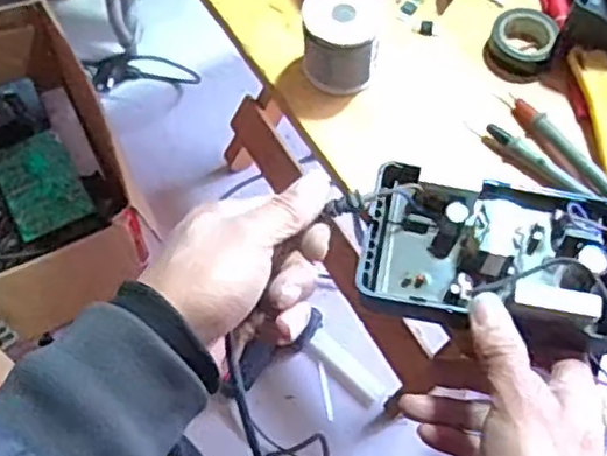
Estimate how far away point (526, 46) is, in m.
0.531
